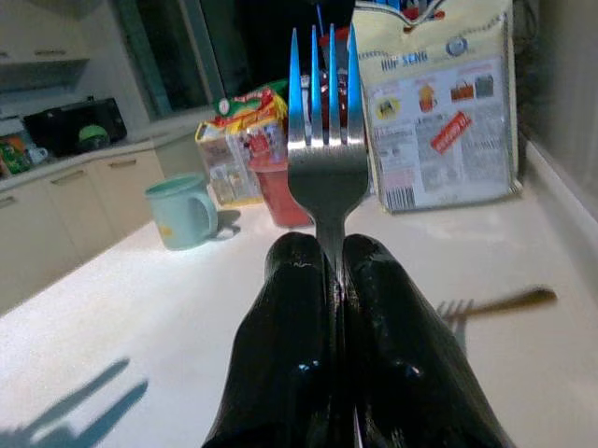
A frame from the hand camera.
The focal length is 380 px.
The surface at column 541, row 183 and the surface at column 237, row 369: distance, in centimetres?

37.9

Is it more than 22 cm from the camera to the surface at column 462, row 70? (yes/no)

yes

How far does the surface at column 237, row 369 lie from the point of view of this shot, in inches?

2.4

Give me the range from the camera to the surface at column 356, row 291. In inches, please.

2.9

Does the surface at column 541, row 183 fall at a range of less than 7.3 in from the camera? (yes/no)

no

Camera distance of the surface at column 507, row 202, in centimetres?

37.8

